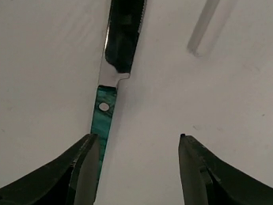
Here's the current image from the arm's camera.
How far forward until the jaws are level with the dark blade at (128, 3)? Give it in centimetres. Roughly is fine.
The dark blade at (128, 3): 5 cm.
